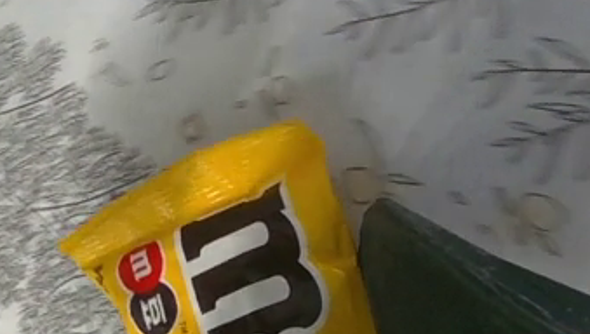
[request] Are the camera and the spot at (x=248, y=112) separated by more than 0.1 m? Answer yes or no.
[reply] yes
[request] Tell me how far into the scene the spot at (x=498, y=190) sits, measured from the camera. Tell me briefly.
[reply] 0.153 m or so.
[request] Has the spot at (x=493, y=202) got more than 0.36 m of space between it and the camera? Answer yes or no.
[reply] no
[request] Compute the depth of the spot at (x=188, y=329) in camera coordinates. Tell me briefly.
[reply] It's 0.141 m away.
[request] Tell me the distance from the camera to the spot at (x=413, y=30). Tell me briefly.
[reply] 0.154 m.
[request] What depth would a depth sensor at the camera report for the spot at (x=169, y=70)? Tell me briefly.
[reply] The depth is 0.175 m.
